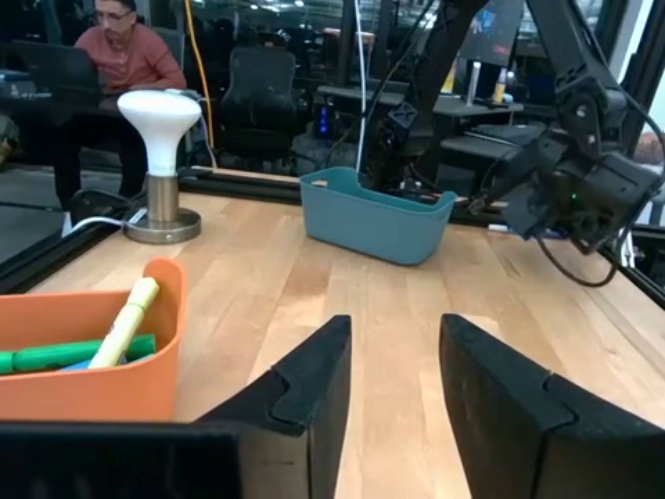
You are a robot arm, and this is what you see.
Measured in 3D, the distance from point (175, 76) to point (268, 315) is 2634 mm.
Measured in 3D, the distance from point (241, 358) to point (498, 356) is 336 mm.
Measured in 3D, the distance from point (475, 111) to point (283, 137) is 2145 mm.
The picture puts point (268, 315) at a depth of 456 mm.
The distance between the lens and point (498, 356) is 78 mm.
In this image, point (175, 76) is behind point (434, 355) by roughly 2280 mm.
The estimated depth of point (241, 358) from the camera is 388 mm.
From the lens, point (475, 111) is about 1303 mm away.
